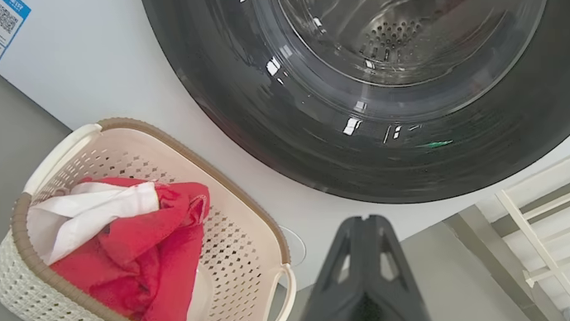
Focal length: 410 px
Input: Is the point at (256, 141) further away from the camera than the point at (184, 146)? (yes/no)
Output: No
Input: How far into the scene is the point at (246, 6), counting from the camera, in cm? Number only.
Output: 43.9
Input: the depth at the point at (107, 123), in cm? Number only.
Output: 48.4
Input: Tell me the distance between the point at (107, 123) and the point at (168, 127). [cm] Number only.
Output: 7.7
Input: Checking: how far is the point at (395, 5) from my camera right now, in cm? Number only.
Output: 42.1
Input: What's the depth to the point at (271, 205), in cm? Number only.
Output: 58.6
